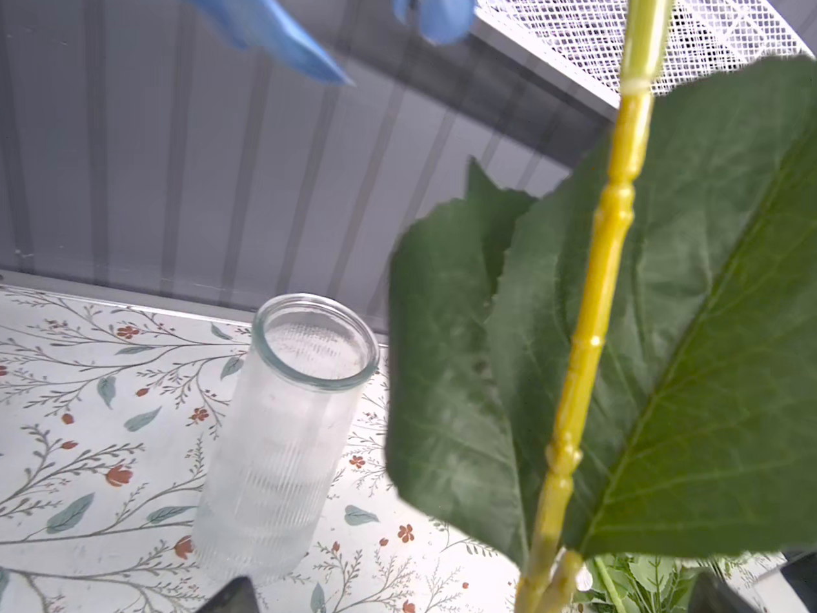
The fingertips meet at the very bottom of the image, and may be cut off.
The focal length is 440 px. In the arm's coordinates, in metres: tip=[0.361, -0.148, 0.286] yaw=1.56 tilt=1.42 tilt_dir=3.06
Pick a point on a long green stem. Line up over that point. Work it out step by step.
Long green stem: pixel (606, 577)
Where the gripper would land: below the image
Gap right in the image ≈ 0.243 m
Gap up in the image ≈ 0.161 m
Image right, in the arm's axes = (cos(yaw), sin(yaw)) = (cos(1.56), sin(1.56)) = (0.011, 1.000)
Image up, in the arm's axes = (-sin(yaw), cos(yaw)) = (-1.000, 0.011)
Move = gap right * image right + gap up * image up = 0.243 * (0.011, 1.000) + 0.161 * (-1.000, 0.011) = (-0.158, 0.245) m
Target = tip + move = (0.361, -0.148) + (-0.158, 0.245) = (0.203, 0.097) m
Length of the move = sqrt((-0.158)^2 + 0.245^2) = 0.292 m
Lined up before the move (within 0.02 m)? 0.292 >= 0.02, so no
